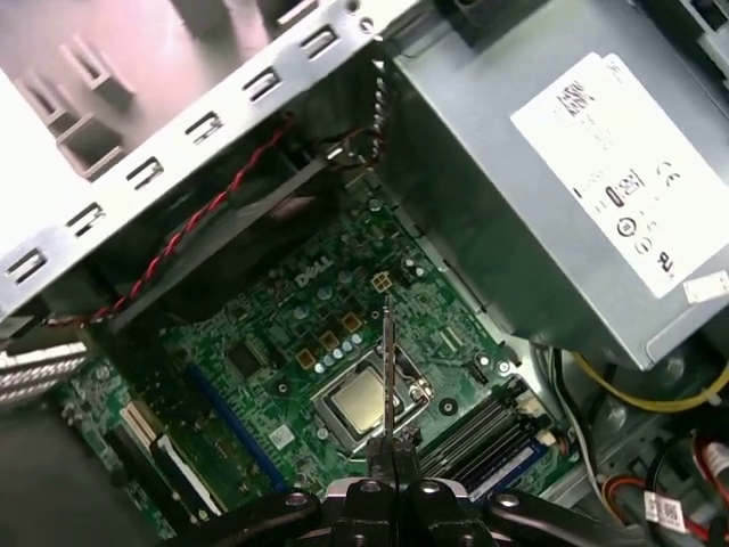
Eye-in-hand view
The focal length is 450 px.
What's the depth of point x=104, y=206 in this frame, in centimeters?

approximately 13.4cm

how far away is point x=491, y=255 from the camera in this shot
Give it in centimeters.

approximately 20.6cm

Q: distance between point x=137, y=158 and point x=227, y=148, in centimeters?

approximately 2.7cm

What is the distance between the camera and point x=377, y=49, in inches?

approximately 5.9in

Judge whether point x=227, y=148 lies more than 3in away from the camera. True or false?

true

